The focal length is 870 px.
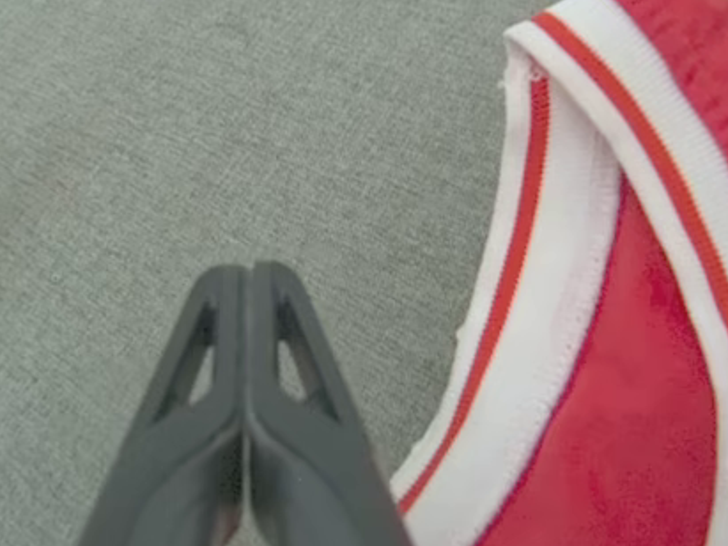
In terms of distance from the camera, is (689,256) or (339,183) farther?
(339,183)

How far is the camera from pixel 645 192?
0.158 metres

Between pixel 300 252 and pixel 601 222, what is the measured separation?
0.272ft

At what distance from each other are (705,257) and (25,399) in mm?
169

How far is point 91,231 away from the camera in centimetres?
24.9

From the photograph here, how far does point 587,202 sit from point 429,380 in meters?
0.054

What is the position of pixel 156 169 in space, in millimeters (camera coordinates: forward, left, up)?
(252, 61, 31)

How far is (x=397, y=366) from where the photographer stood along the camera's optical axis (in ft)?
0.656

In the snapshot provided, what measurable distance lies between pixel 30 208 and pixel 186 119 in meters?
0.056

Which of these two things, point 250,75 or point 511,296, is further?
point 250,75

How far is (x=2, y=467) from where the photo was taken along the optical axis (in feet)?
0.720

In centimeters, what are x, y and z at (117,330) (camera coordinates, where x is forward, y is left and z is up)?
(22.8, 6.6, -1.5)

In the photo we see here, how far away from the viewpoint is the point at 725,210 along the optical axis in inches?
6.08

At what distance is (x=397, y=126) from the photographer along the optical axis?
0.775 feet

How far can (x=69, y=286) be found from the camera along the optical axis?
0.789 feet

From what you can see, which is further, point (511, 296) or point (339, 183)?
point (339, 183)

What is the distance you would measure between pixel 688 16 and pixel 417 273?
0.265 ft

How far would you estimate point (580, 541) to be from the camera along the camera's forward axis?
14.8cm

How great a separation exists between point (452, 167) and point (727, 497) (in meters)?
0.111

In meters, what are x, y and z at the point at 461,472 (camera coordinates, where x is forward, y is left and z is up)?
(0.161, -0.017, -0.036)

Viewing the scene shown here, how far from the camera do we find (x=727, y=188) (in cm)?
15.5
